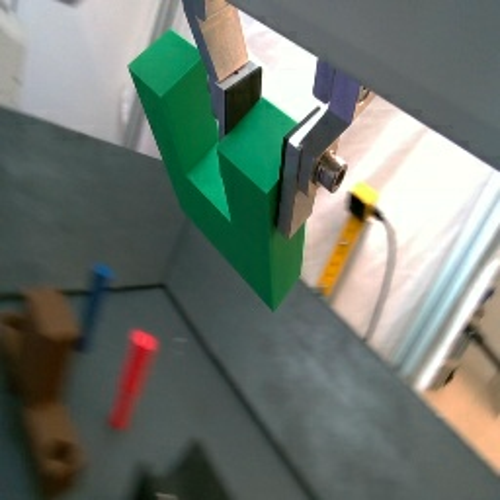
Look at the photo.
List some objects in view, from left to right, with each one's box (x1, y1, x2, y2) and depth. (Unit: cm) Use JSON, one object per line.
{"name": "brown block", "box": [18, 289, 78, 406], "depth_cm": 28.8}
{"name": "brown block", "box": [23, 402, 84, 496], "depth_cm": 29.8}
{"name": "blue peg", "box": [76, 264, 113, 352], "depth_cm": 38.8}
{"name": "red cylinder", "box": [109, 330, 158, 430], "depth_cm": 33.5}
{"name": "brown block", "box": [199, 6, 248, 82], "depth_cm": 12.0}
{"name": "black plastic part", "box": [348, 193, 367, 221], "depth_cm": 57.7}

